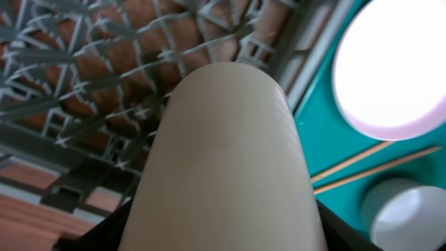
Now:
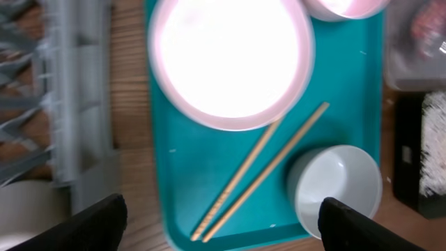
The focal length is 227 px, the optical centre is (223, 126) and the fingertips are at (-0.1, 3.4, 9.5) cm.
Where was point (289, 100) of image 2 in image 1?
[412, 132]
